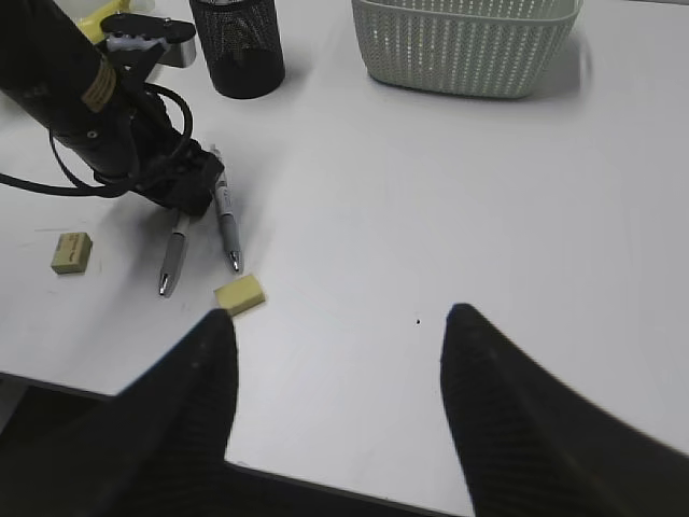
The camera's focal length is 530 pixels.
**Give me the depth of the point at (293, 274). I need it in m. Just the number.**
0.383

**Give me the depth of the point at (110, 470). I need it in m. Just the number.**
0.063

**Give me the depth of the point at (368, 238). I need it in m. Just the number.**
0.399

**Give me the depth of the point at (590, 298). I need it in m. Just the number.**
0.358

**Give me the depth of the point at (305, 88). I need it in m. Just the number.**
0.513

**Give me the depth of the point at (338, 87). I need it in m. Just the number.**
0.512

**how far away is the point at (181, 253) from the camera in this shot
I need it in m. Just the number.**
0.393

